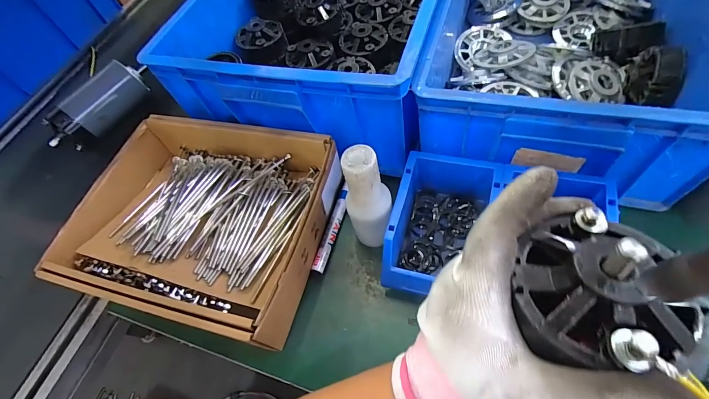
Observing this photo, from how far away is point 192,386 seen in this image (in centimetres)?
108.1

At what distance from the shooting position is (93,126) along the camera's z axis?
2.101ft

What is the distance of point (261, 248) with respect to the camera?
1.335 ft

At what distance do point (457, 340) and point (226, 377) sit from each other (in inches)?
46.30

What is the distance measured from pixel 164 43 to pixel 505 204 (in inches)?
19.48

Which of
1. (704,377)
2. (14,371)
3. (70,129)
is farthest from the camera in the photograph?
(70,129)

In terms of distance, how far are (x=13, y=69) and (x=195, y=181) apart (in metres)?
0.665

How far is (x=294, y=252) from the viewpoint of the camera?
0.361 meters

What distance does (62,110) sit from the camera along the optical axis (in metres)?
0.618

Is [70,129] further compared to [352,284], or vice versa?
[70,129]

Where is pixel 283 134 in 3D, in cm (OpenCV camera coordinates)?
(-9.3, -8.4, 45.2)

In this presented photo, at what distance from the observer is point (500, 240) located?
0.538ft

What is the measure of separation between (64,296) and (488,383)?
2.357ft

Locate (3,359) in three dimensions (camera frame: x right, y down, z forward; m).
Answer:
(-0.515, 0.234, 0.510)

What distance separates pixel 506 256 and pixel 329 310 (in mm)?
278

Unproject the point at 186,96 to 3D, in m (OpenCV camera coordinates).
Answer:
(-0.238, -0.146, 0.491)

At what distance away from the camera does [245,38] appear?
0.561 metres

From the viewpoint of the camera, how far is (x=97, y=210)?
0.464 meters

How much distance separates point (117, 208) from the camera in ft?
1.626

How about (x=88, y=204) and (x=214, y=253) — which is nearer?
(x=214, y=253)

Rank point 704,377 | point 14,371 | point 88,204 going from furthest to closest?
point 14,371 → point 88,204 → point 704,377

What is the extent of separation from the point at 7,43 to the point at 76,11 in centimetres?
16.7
